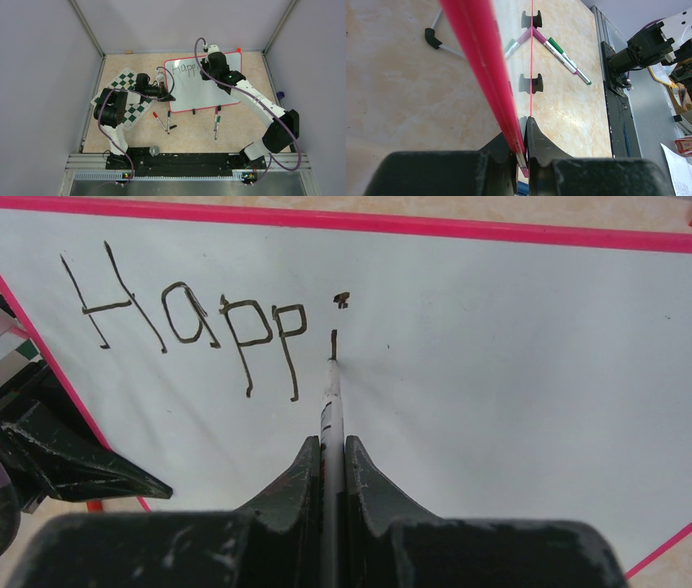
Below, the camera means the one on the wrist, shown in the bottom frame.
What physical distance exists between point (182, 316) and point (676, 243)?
212 millimetres

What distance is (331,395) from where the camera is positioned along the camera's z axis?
0.518ft

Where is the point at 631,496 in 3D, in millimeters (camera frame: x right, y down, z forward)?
(179, 64, 218)

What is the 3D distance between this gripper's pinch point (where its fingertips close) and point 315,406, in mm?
62

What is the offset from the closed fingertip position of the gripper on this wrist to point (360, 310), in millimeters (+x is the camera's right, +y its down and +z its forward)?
(11, -59, 15)

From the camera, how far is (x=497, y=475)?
222 millimetres

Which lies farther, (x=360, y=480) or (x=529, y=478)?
(x=529, y=478)

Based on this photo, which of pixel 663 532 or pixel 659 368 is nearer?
pixel 659 368

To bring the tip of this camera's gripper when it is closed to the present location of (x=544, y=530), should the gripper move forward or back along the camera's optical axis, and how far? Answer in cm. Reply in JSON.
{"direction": "back", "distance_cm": 11.6}

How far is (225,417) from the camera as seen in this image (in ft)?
0.738

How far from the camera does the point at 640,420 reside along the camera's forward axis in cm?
18.1

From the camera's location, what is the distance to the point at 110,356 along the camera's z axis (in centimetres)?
20.4

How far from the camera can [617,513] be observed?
0.230m

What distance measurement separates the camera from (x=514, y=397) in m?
0.183

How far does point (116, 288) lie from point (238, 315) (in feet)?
0.204

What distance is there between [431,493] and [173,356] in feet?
0.605

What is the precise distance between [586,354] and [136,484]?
12.38 inches

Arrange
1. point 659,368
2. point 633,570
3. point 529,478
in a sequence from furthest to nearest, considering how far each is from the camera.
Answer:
point 633,570
point 529,478
point 659,368

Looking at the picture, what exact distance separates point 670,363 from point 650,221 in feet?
1.119

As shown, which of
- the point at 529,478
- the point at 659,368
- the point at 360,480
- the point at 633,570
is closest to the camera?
the point at 360,480

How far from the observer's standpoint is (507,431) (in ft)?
0.648

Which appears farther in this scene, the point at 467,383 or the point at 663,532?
the point at 663,532

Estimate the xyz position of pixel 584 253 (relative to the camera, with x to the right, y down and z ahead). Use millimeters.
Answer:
(92, -54, 135)

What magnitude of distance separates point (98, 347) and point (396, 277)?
0.173 metres

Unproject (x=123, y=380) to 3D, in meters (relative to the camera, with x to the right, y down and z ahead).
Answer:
(-0.138, -0.008, 0.217)

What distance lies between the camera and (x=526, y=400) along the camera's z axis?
182 millimetres

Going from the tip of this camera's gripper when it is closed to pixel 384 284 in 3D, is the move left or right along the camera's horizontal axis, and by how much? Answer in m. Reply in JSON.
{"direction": "right", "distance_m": 0.020}
